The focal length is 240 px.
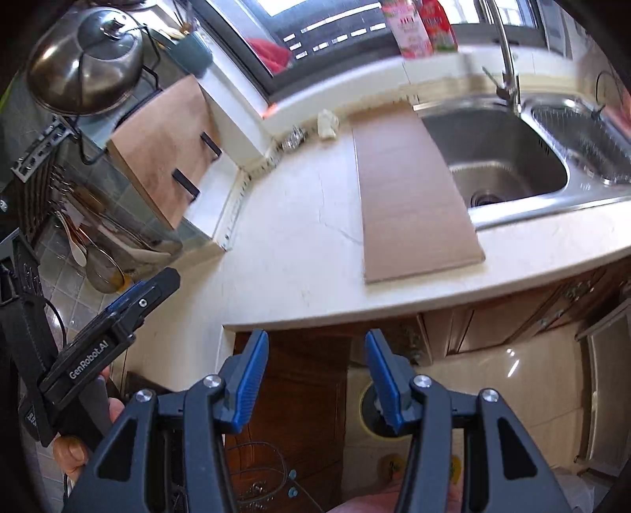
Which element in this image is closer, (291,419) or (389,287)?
(389,287)

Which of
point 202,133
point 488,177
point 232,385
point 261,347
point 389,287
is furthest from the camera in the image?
point 488,177

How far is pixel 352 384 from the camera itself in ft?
3.084

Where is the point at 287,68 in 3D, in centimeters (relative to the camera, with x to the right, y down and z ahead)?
(-9.0, -63.7, 55.8)

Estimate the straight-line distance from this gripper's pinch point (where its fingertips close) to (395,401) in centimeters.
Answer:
6.5

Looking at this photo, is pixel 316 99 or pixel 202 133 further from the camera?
pixel 316 99

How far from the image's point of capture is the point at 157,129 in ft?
0.994

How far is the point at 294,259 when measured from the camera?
0.408 metres

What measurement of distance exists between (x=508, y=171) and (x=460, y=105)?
0.223m

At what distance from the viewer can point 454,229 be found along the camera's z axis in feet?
0.928

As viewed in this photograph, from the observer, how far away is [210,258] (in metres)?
0.552

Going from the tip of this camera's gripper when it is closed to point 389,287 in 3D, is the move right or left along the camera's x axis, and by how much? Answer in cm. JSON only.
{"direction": "right", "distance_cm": 9.2}

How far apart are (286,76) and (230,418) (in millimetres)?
844

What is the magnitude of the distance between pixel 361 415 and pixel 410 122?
33.40 inches

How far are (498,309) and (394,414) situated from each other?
42.2cm

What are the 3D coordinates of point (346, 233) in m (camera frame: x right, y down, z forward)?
(0.048, -0.061, 0.379)

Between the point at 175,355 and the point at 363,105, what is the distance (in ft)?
2.558

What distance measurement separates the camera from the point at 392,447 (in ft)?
2.418

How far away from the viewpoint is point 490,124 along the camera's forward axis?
15.96 inches

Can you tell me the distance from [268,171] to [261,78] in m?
0.350

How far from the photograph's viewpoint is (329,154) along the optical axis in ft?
1.701

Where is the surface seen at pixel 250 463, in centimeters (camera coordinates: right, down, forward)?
(-14.6, 42.9, 39.6)

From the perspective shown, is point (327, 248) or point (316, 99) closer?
point (327, 248)

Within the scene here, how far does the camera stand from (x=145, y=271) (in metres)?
0.575

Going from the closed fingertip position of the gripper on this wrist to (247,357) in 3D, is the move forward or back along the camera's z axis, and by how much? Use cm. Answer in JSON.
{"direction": "back", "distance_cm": 3.6}

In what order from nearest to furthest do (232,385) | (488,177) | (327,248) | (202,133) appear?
(232,385)
(327,248)
(202,133)
(488,177)

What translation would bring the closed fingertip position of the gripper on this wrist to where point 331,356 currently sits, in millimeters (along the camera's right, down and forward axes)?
(50, 260, 674)
